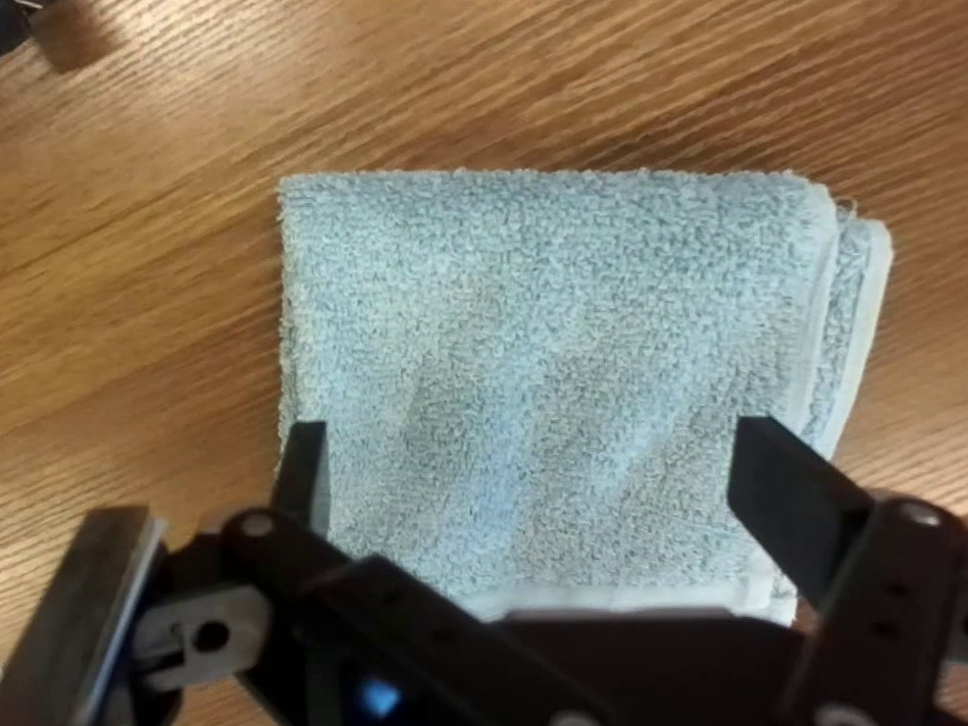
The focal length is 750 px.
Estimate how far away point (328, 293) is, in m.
0.230
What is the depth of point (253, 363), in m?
0.257
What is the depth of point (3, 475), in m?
0.273
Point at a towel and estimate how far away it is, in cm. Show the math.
Position in the image: (545, 322)
Endpoints: (282, 388), (853, 398)
Size in pixels = √((853 − 282)² + (398 − 388)²) = 571 px
Physical size ≈ 18.3 cm
Depth = focal length × physical size ÷ size in pixels = 750 × 18.3 ÷ 571 = 24.0 cm
